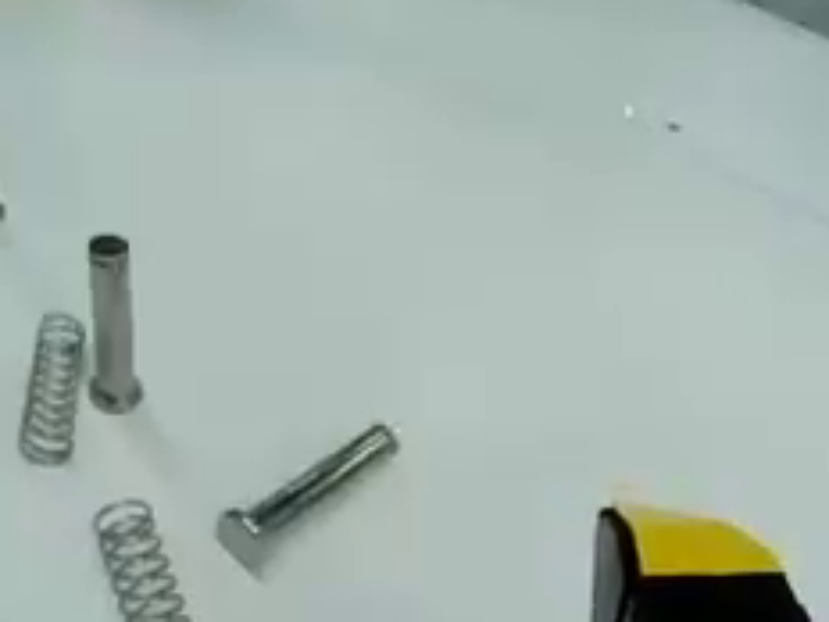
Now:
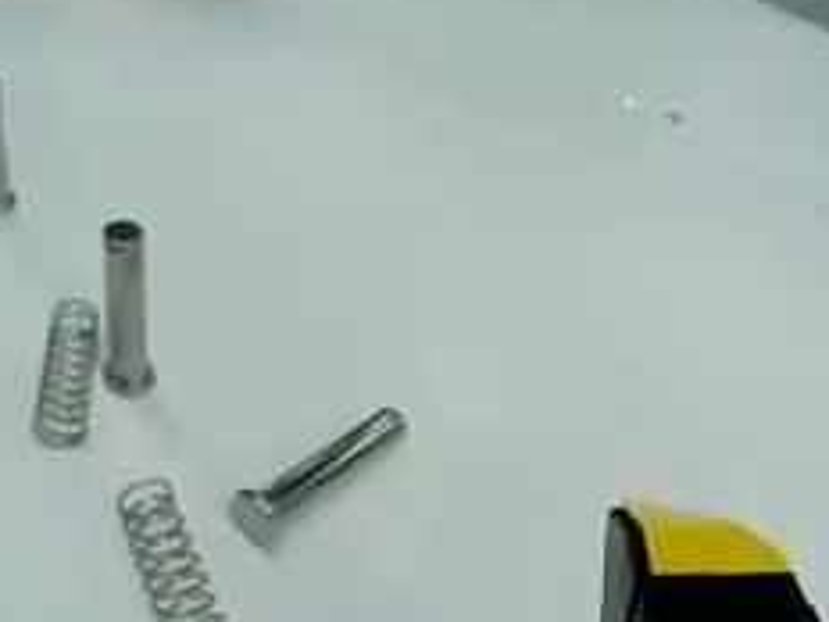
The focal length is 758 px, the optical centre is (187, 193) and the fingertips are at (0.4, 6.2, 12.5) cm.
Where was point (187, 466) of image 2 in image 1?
[173, 485]
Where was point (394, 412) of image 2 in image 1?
[387, 429]
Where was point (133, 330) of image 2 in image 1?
[120, 346]
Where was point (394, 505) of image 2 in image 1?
[386, 523]
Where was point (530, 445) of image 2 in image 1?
[523, 460]
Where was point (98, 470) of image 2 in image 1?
[84, 487]
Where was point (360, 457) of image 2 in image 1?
[352, 475]
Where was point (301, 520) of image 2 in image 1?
[291, 539]
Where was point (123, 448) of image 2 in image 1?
[109, 465]
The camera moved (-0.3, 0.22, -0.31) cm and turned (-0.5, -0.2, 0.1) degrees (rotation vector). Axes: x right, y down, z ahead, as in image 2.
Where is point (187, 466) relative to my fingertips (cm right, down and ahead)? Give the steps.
In image 1: (173, 485)
Lens distortion: too large to triangulate
Depth ≈ 20.7 cm
Right of the camera ≈ 0.0 cm
Down from the camera ≈ 7.8 cm
From the fingertips = (right, down, depth) - fingertips = (0.0, 7.8, 20.7) - (0.4, 6.2, 12.5) = (-0.4, 1.6, 8.2) cm
Between the fingers? no
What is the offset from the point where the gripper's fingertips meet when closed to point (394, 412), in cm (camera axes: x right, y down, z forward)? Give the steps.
In image 1: (387, 429)
Lens distortion: too large to triangulate
Depth ≈ 21.6 cm
Right of the camera ≈ 6.2 cm
Down from the camera ≈ 6.6 cm
From the fingertips = (right, down, depth) - fingertips = (6.2, 6.6, 21.6) - (0.4, 6.2, 12.5) = (5.8, 0.4, 9.1) cm
Between the fingers? no
